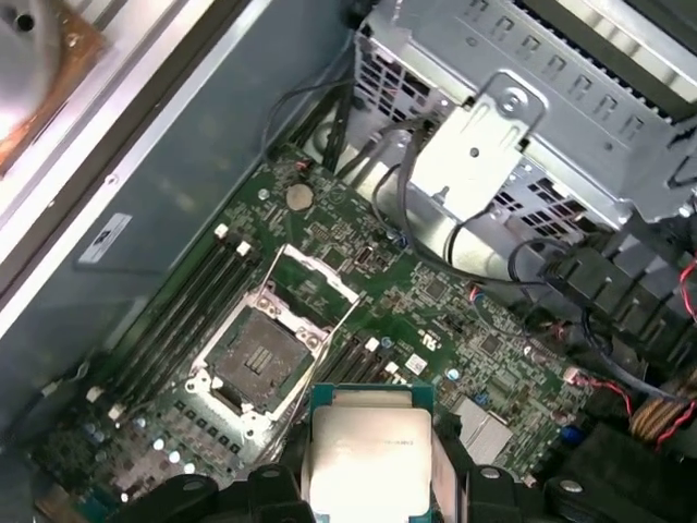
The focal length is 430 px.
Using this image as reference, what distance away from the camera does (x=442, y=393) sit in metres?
0.323

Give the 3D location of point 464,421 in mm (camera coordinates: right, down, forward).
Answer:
(86, 113, 315)

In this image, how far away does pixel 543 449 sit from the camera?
322 mm

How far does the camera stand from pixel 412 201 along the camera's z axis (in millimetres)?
343

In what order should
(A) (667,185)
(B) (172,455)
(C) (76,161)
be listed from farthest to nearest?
(C) (76,161) → (B) (172,455) → (A) (667,185)

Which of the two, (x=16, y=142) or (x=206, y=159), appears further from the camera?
(x=16, y=142)

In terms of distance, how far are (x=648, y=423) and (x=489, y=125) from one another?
0.204m

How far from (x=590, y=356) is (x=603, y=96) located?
18.7cm

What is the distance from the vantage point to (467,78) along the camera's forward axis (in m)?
0.250

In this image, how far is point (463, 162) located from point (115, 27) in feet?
1.007

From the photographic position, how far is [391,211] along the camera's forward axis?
0.339 metres

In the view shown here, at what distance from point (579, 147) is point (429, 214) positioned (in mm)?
121

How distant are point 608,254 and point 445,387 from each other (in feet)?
0.471

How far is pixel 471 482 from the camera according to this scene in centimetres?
10.2

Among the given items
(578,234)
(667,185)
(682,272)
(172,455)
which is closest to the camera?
(667,185)

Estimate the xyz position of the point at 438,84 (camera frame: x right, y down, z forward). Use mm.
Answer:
(53, -107, 251)

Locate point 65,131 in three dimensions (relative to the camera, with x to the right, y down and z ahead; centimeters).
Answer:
(-22.6, -11.0, 34.4)

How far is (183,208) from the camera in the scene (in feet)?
0.886

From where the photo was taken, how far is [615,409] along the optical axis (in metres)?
0.295

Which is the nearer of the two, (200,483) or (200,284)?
(200,483)

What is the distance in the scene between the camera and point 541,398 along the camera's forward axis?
324mm

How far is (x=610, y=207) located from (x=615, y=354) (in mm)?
130
